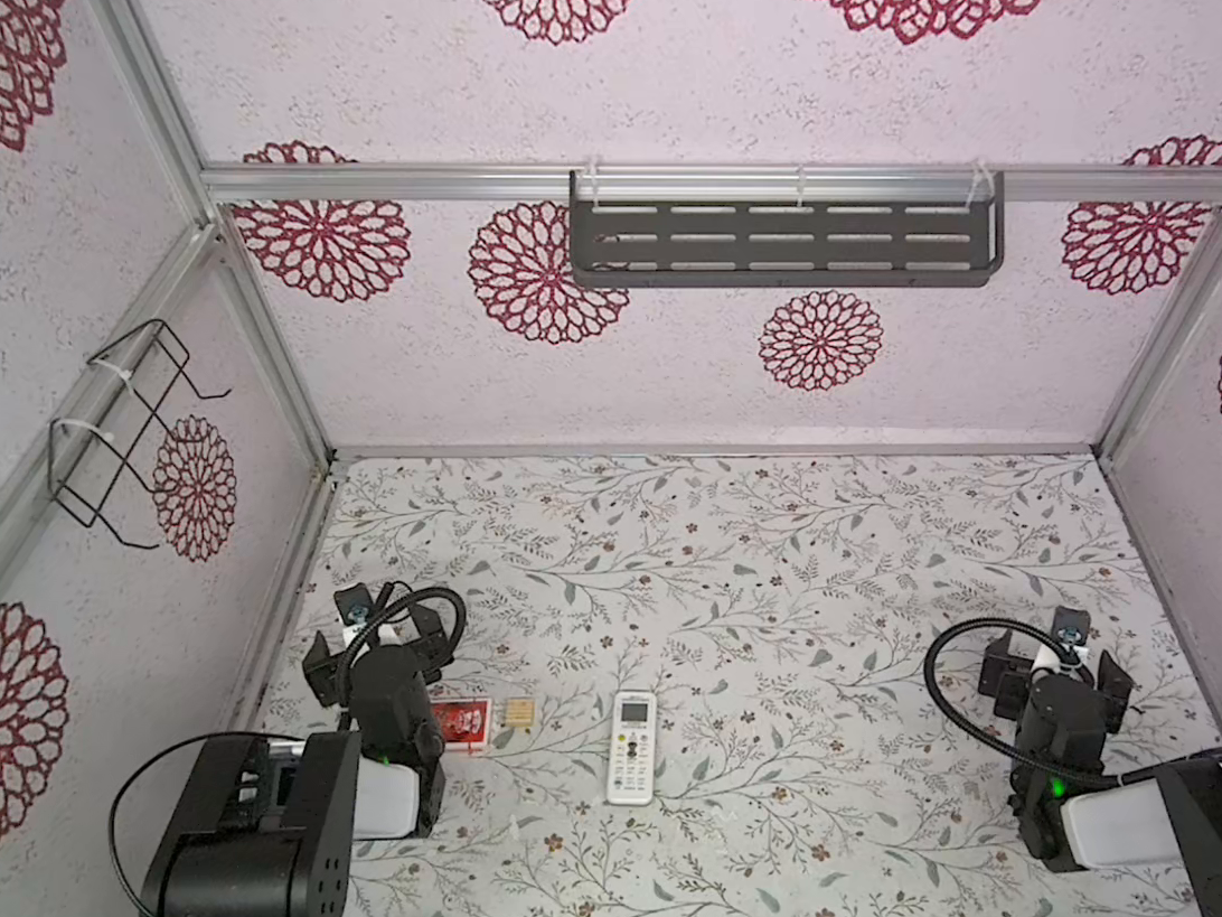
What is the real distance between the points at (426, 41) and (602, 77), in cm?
17.9
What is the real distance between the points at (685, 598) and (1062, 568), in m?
0.504
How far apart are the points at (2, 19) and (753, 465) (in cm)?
91.8
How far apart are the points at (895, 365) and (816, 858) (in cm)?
67.4
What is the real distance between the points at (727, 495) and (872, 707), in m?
0.370
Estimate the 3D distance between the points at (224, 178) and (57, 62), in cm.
19.3
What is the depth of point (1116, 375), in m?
1.190
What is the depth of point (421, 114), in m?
0.901
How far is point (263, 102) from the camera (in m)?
0.889
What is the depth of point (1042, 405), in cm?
123.2
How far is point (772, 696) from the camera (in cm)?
98.2
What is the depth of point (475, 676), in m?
1.000
